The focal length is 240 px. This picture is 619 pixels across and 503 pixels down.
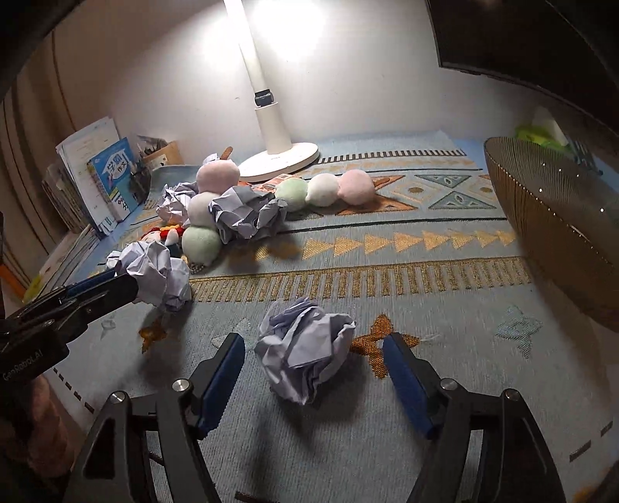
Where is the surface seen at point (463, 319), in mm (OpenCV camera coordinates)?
(99, 31, 130)

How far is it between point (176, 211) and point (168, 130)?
0.378 meters

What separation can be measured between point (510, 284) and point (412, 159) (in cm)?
26.0

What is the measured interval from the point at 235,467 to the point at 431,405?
0.365 ft

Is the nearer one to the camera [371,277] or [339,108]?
[371,277]

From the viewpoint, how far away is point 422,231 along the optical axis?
198 millimetres

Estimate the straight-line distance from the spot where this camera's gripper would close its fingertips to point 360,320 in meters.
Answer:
0.038

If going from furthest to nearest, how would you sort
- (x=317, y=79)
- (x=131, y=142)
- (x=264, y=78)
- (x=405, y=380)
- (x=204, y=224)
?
(x=131, y=142) → (x=317, y=79) → (x=264, y=78) → (x=204, y=224) → (x=405, y=380)

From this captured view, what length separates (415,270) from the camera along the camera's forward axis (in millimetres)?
168

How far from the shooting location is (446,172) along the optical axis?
10.63 inches

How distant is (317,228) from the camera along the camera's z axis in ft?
0.767

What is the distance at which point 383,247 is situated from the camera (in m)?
0.194

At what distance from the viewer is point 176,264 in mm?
173

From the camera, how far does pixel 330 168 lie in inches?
13.35

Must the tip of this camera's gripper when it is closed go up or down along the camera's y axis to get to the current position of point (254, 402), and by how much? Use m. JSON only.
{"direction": "down", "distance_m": 0.042}

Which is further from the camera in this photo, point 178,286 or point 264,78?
point 264,78

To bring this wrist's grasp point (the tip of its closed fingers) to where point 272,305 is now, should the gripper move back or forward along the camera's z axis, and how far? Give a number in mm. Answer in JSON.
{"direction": "forward", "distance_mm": 47}

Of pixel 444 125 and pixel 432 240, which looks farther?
pixel 444 125

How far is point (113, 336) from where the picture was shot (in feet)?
0.626

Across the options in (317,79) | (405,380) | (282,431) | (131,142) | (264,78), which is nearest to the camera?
(405,380)

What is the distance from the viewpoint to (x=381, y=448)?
9.3cm

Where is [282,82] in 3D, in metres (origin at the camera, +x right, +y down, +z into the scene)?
(-0.058, -0.383, 0.363)

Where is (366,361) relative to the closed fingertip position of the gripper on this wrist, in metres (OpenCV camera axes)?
(0.031, 0.015, 0.001)

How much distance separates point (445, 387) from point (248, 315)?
14.4cm

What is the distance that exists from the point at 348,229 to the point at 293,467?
19.7cm

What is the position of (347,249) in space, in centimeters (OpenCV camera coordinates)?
(3.0, -2.0, 20.2)

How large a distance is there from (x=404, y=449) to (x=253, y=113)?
1.875ft
